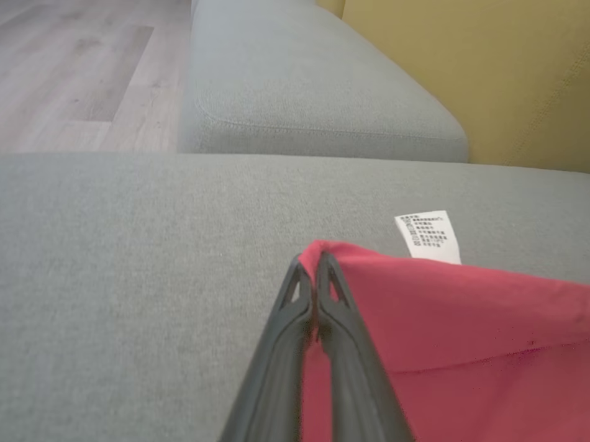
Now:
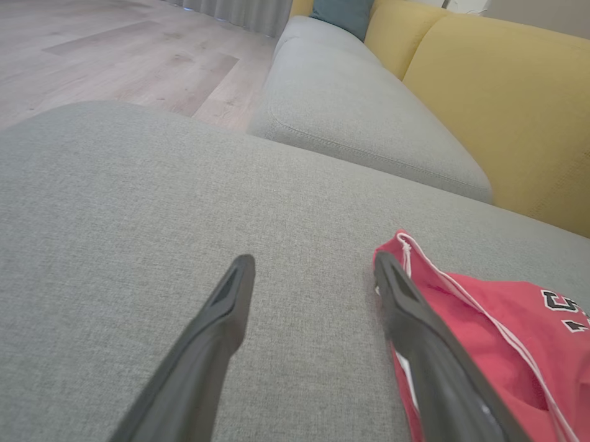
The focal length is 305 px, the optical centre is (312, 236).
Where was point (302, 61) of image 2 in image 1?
[223, 24]
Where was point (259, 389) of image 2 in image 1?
out of view
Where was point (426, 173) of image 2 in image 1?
[395, 137]
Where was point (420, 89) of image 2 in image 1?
[364, 25]
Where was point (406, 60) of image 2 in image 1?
out of view
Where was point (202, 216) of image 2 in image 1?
[128, 345]
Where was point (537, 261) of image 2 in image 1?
[547, 242]
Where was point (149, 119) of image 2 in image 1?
[32, 182]
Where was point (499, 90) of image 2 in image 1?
[454, 16]
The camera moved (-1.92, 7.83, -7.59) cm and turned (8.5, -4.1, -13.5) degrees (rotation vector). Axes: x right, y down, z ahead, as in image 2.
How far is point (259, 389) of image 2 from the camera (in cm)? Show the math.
In image 1: out of view, so can't triangulate
Depth ≈ 16.4 cm
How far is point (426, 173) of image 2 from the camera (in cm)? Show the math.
In image 1: (395, 137)
Lens distortion: small
Corrected for the turn = (395, 137) rotated by (-8.5, 4.1, 13.5) degrees = (431, 207)
Disparity in y = 207 - 173 = 34 px
Pixels from centre = 207 - 236 = -29 px
Depth = (focal length · move down - pixels from centre · move ahead) / disparity = (305 · 7.83 - (-29) · (-7.59)) / 34 = (2388.15 - 220.11) / 34 = 2168.04 / 34 = 63.8 cm
